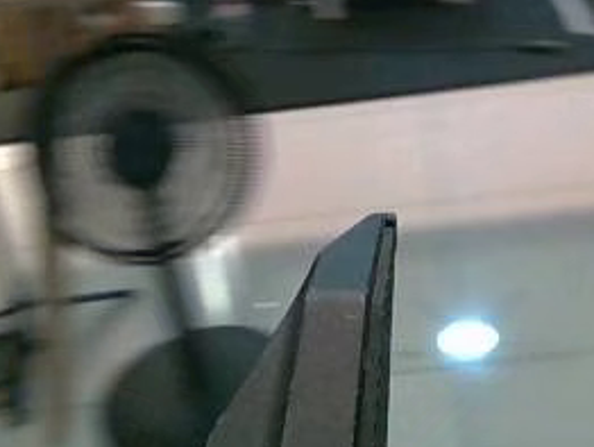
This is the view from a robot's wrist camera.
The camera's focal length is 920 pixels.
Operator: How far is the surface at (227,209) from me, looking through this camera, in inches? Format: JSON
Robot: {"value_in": 50.6}
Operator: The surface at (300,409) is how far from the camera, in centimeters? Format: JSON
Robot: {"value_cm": 7.6}
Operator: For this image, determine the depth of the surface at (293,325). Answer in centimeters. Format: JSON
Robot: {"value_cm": 8.6}
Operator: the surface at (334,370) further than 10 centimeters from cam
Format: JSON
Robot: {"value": false}
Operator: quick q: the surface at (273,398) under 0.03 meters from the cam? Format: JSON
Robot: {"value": false}
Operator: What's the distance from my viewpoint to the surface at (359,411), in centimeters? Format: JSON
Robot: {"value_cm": 7.5}
